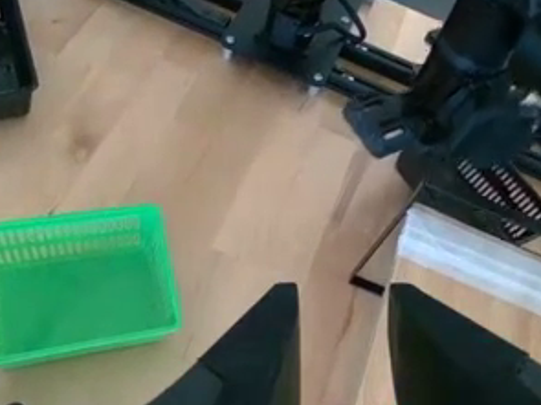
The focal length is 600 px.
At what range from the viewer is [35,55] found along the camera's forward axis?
64.7 centimetres

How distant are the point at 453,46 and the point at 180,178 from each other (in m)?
0.291

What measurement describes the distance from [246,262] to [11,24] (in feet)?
1.161

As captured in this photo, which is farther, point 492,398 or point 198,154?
point 198,154

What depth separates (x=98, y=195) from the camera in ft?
1.878

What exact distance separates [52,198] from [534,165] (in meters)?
0.530

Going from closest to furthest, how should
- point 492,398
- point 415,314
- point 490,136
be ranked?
point 492,398 < point 415,314 < point 490,136

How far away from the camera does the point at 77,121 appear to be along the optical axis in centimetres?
61.2

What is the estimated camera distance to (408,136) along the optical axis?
46.9cm

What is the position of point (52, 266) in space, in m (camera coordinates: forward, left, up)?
(0.526, 0.191, -0.056)

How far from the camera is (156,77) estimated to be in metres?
0.658

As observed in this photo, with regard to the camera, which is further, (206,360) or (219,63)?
(219,63)

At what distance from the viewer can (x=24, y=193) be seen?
559mm

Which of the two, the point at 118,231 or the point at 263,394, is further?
the point at 118,231

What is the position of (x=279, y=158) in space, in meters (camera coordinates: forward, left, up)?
(0.630, -0.011, 0.047)

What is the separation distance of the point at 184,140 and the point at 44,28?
0.210m

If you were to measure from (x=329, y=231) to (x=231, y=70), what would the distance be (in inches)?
8.90

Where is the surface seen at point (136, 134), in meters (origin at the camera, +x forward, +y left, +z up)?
(0.615, 0.136, 0.070)

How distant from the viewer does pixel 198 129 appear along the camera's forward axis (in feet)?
2.074

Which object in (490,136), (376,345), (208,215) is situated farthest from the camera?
(208,215)

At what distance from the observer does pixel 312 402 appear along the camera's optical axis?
50.2cm

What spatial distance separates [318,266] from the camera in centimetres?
57.2

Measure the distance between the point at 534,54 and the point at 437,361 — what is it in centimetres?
36.7
